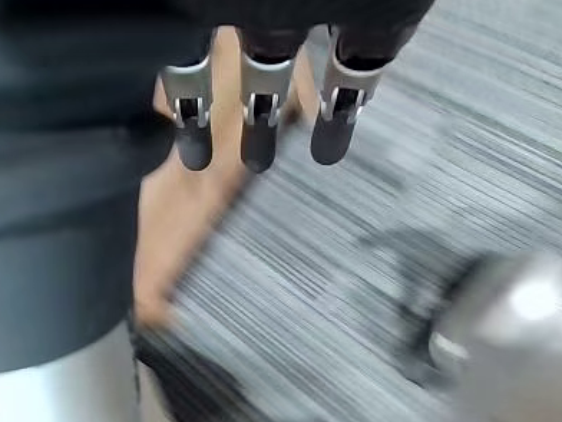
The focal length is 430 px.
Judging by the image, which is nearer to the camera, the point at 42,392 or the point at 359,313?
the point at 42,392

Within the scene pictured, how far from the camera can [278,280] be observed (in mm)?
698

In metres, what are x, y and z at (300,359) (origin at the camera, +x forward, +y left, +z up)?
(0.660, -0.029, -0.228)

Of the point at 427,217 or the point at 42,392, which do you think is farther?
the point at 427,217

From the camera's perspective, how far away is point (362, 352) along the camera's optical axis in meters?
0.65

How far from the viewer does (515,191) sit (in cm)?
67.7

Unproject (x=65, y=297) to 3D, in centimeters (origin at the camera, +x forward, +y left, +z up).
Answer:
(6.1, 3.3, -1.3)

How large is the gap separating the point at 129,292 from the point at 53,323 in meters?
0.01

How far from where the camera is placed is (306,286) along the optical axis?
0.69 metres

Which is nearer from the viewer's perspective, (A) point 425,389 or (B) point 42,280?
(B) point 42,280

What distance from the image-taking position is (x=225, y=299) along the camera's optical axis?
0.70 metres

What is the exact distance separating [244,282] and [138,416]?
0.62m

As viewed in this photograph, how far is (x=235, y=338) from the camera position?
0.68 m

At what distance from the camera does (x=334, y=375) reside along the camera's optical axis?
0.65m

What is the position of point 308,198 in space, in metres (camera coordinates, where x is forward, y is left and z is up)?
(0.727, -0.043, 0.019)

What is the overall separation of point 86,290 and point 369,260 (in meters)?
0.64

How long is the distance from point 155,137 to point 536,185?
2.355 ft

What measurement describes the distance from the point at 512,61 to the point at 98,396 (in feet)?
2.63

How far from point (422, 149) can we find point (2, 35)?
2.359 feet

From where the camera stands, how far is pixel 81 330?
0.214 ft

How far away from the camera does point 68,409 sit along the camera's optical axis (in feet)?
0.22
